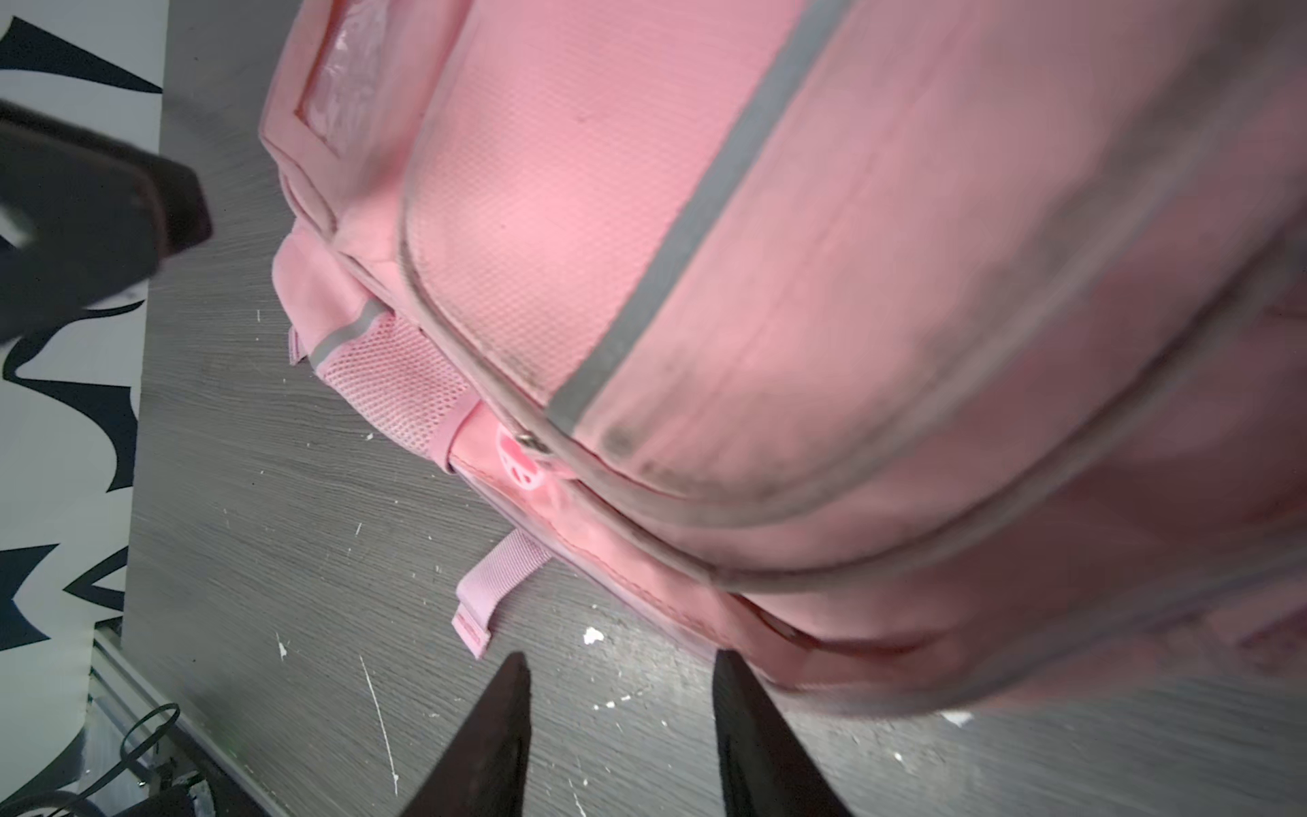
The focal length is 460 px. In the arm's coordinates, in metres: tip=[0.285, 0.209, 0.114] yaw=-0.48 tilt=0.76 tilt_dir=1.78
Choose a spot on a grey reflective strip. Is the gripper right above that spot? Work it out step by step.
Grey reflective strip: at (683, 250)
Going straight down, the gripper lands at: (753, 567)
Error right in the image ≈ 0.015 m, ignoring height (the point only appears left of the landing spot because of the viewpoint)
Error up in the image ≈ 0.081 m
Image right, in the arm's axes = (cos(yaw), sin(yaw)) = (cos(-0.48), sin(-0.48)) = (0.887, -0.462)
Image up, in the arm's axes = (-sin(yaw), cos(yaw)) = (0.462, 0.887)
Move = error right · image right + error up · image up = 0.015 · (0.887, -0.462) + 0.081 · (0.462, 0.887) = (0.051, 0.065) m
Goal = tip + move = (0.285, 0.209) + (0.051, 0.065) = (0.336, 0.274) m
Length of the move = √(0.051² + 0.065²) = 0.083 m
Lined up (within 0.02 m)? 0.083 ≥ 0.02, so no
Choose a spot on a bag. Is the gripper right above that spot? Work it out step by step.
Bag: at (828, 299)
Going straight down, the gripper lands at: (753, 567)
Error right in the image ≈ 0.041 m
Error up in the image ≈ 0.068 m
Image right, in the arm's axes = (cos(yaw), sin(yaw)) = (cos(-0.48), sin(-0.48)) = (0.887, -0.462)
Image up, in the arm's axes = (-sin(yaw), cos(yaw)) = (0.462, 0.887)
Move = error right · image right + error up · image up = 0.041 · (0.887, -0.462) + 0.068 · (0.462, 0.887) = (0.068, 0.041) m
Goal = tip + move = (0.285, 0.209) + (0.068, 0.041) = (0.353, 0.250) m
Length of the move = √(0.068² + 0.041²) = 0.079 m
Lined up (within 0.02 m)? 0.079 ≥ 0.02, so no
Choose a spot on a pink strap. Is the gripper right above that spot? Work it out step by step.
Pink strap: at (519, 554)
Going straight down, the gripper lands at: (753, 567)
Error right in the image ≈ -0.114 m
Error up in the image ≈ -0.004 m
Image right, in the arm's axes = (cos(yaw), sin(yaw)) = (cos(-0.48), sin(-0.48)) = (0.887, -0.462)
Image up, in the arm's axes = (-sin(yaw), cos(yaw)) = (0.462, 0.887)
Move = error right · image right + error up · image up = -0.114 · (0.887, -0.462) + (-0.004) · (0.462, 0.887) = (-0.103, 0.049) m
Goal = tip + move = (0.285, 0.209) + (-0.103, 0.049) = (0.182, 0.258) m
Length of the move = √((-0.103)² + 0.049²) = 0.114 m
Lined up (within 0.02 m)? 0.114 ≥ 0.02, so no
